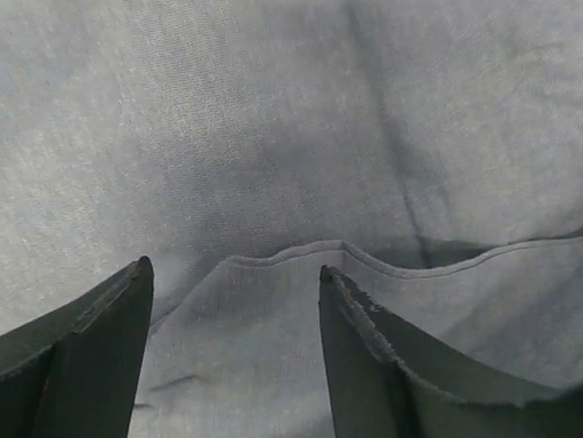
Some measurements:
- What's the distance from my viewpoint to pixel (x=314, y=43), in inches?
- 6.7 in
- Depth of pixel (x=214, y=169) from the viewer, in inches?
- 7.0 in
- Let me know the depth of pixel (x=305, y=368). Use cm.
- 20.0 cm
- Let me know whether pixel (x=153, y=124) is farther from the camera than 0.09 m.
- Yes
